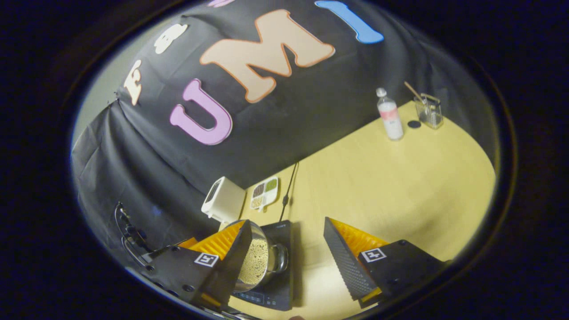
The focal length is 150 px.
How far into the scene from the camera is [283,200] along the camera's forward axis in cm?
47.3

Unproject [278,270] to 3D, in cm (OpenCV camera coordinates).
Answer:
(-1.4, 27.8, 24.1)

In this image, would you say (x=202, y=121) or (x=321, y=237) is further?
(x=202, y=121)

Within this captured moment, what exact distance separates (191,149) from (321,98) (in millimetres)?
587

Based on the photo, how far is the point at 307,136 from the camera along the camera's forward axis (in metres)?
0.53

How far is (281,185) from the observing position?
1.948 ft

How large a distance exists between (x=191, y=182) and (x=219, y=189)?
0.26 m

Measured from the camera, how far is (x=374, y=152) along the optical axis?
403 millimetres

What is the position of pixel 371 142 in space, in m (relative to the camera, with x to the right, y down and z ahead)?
(0.307, -0.087, 0.439)

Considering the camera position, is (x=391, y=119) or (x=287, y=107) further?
(x=287, y=107)

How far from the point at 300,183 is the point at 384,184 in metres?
0.30

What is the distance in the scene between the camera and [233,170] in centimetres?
64.0

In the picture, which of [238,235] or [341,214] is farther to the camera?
[341,214]

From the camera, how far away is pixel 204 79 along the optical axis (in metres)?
0.36

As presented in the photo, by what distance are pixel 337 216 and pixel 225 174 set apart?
21.39 inches

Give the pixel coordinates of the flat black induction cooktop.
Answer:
[281, 289]

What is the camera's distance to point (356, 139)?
19.64 inches

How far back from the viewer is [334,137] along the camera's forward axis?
0.54 meters
